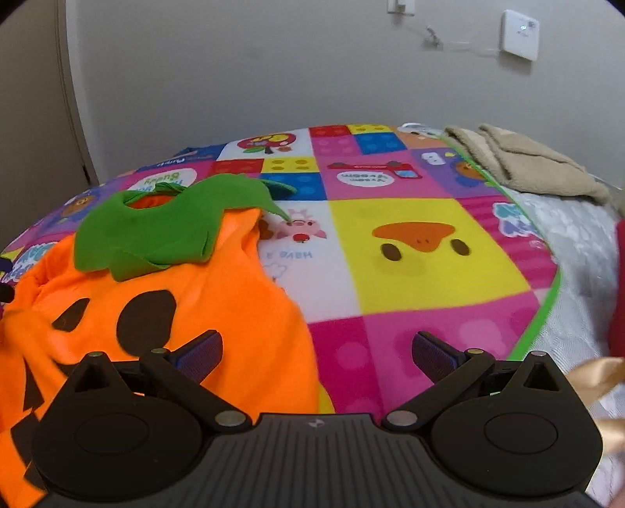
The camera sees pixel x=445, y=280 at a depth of 0.268 m.
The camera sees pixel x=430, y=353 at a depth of 0.108 m.
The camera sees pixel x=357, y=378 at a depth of 0.196 m.
